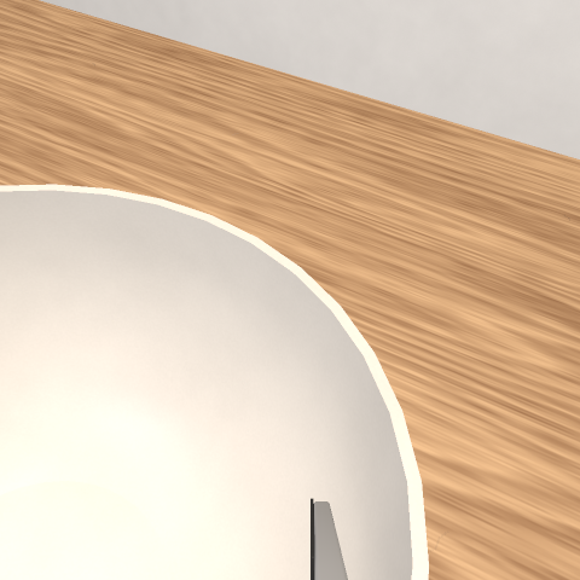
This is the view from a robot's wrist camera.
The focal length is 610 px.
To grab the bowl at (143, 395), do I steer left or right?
left
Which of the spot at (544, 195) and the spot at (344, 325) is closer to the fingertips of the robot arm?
spot at (344, 325)
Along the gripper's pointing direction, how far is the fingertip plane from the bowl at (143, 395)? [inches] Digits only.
2.7
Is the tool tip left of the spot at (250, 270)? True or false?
true
